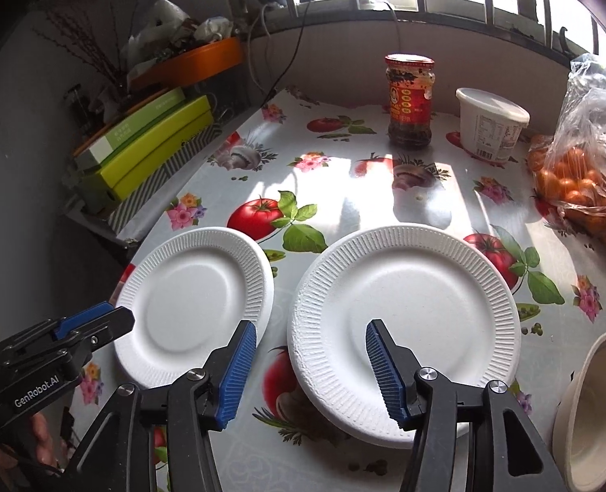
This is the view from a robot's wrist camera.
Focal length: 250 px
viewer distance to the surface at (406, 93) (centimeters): 26
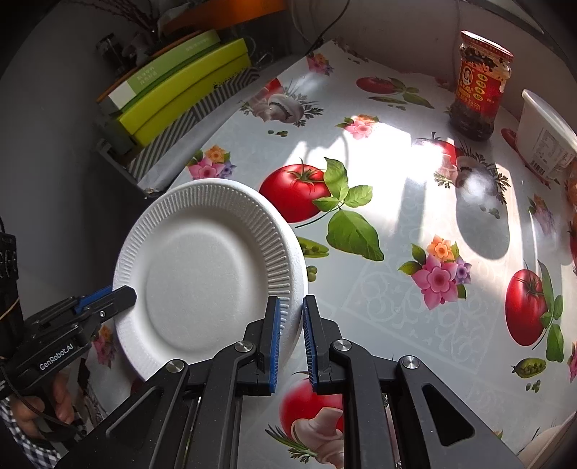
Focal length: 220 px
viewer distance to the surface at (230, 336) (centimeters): 13
